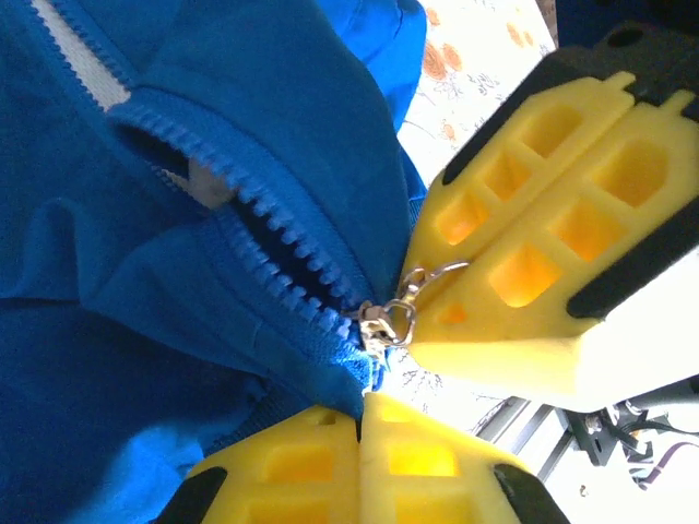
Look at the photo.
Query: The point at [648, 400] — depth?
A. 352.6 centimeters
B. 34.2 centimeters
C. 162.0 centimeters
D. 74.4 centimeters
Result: B. 34.2 centimeters
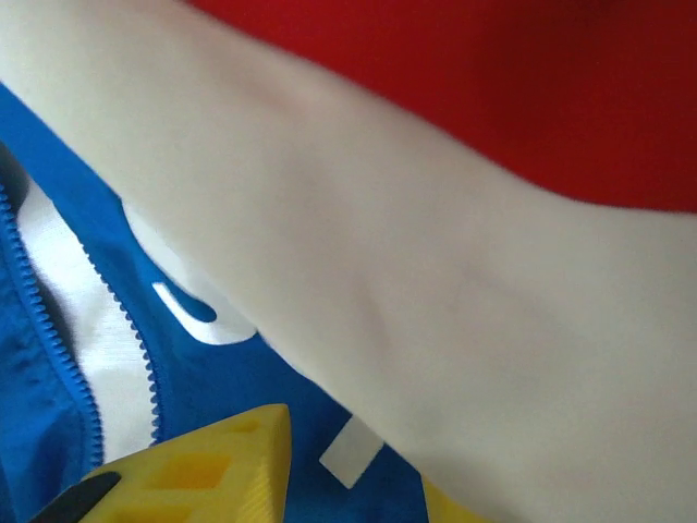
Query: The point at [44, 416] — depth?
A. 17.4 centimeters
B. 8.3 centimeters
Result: A. 17.4 centimeters
